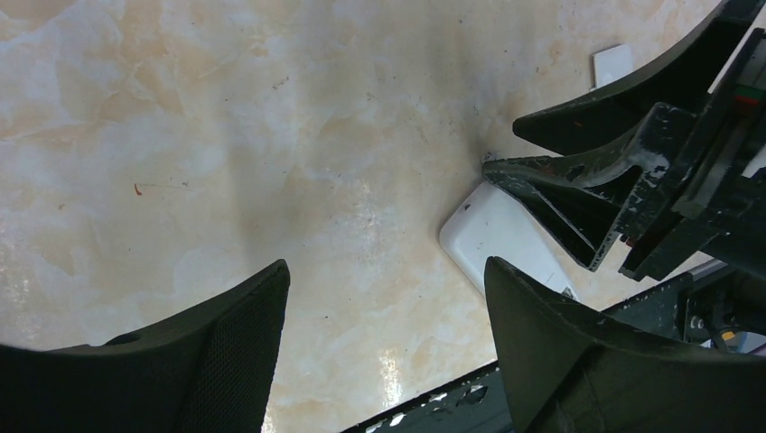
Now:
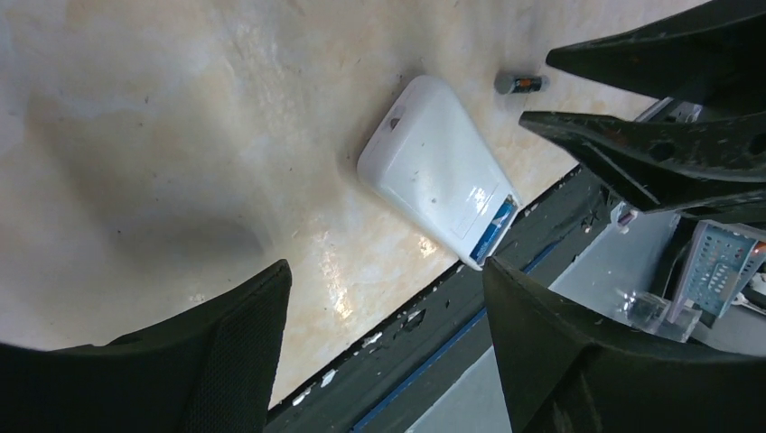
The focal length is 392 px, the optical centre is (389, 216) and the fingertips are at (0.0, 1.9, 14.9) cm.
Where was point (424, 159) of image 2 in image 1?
[487, 235]
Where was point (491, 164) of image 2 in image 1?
[549, 259]
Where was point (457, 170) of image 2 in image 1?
[517, 253]
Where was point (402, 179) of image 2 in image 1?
[470, 247]
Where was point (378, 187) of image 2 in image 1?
[452, 250]
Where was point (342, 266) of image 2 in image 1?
[423, 317]
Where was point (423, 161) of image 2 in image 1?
[486, 236]
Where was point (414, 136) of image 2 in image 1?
[480, 217]
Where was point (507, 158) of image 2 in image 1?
[568, 265]
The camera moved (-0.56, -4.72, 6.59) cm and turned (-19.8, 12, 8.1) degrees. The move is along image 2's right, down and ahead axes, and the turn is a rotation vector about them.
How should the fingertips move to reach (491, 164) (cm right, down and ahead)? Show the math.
Same point in image 1: (549, 259)
Lens distortion: small
Without the rotation = (549, 259) rotated by (19.8, -12, -8.1) degrees = (457, 106)
Parallax in y = 106 - 164 = -58 px
Pixels from centre = 106 - 216 = -110 px
Depth = (focal length * move down - pixels from centre * move ahead) / parallax = (392 * (-4.72) - (-110) * 6.59) / (-58) = (-1850.24 - (-724.9)) / (-58) = -1125.34 / (-58) = 19.4 cm
Right of the camera = (x - centre x) * depth / focal length = (491 - 389) * 19.4 / 392 = 5.0 cm
Down from the camera = (y - centre y) * depth / focal length = (164 - 216) * 19.4 / 392 = -2.6 cm
From the fingertips = (right, down, depth) - fingertips = (5.0, -2.6, 19.4) - (0.0, 1.9, 14.9) = (5.0, -4.5, 4.5) cm
If I closed now, would that point be between the fingertips? no
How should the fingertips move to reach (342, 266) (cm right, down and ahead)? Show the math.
Same point in image 1: (423, 317)
Lens distortion: small
Without the rotation = (423, 317) rotated by (19.8, -12, -8.1) degrees = (344, 179)
Parallax in y = 179 - 266 = -87 px
Pixels from centre = 179 - 216 = -37 px
Depth = (focal length * move down - pixels from centre * move ahead) / parallax = (392 * (-4.72) - (-37) * 6.59) / (-87) = (-1850.24 - (-243.83)) / (-87) = -1606.41 / (-87) = 18.5 cm
Right of the camera = (x - centre x) * depth / focal length = (342 - 389) * 18.5 / 392 = -2.2 cm
Down from the camera = (y - centre y) * depth / focal length = (266 - 216) * 18.5 / 392 = 2.4 cm
From the fingertips = (right, down, depth) - fingertips = (-2.2, 2.4, 18.5) - (0.0, 1.9, 14.9) = (-2.2, 0.5, 3.6) cm
If I closed now, would that point be between the fingertips? no
